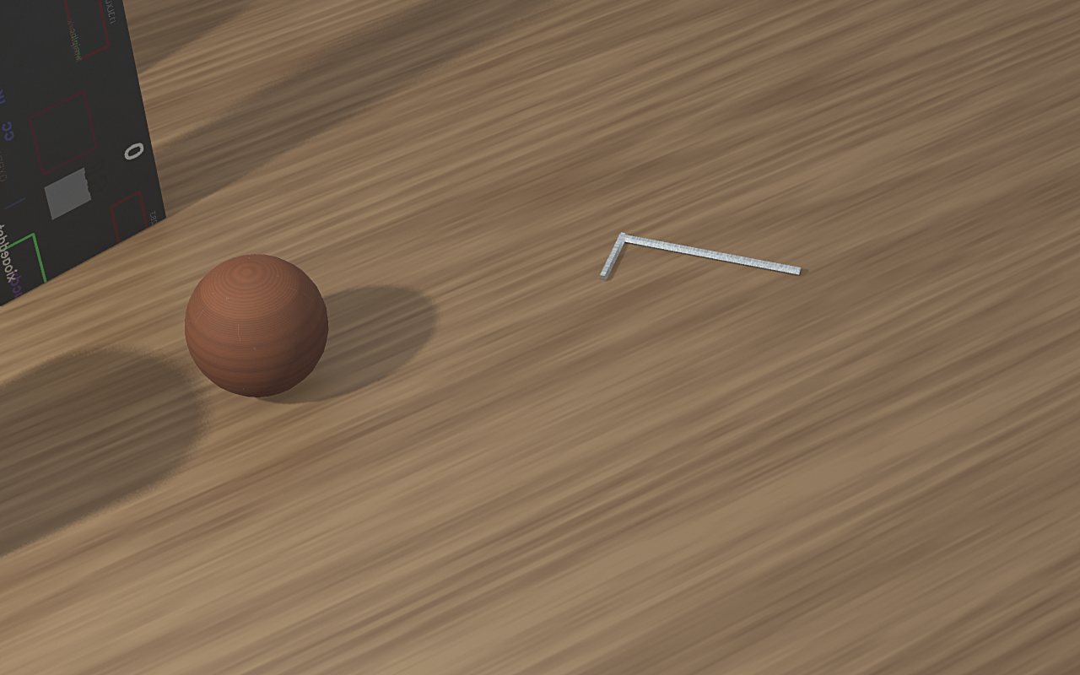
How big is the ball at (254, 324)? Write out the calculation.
Physical size ≈ 5.6 cm
Edge pixels: (206, 275), (306, 376)
Size in the image = √((306 - 206)² + (376 - 275)²) = 142 px
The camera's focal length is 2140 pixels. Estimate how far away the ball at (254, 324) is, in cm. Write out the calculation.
Depth = focal length · physical size / size in the image = 2140 · 5.6 / 142 = 84.4 cm
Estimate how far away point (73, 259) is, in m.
0.922
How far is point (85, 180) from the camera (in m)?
0.904
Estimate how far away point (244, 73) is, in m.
1.027
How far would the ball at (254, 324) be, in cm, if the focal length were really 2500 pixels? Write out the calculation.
Depth = focal length · physical size / size in the image = 2500 · 5.6 / 142 = 98.6 cm
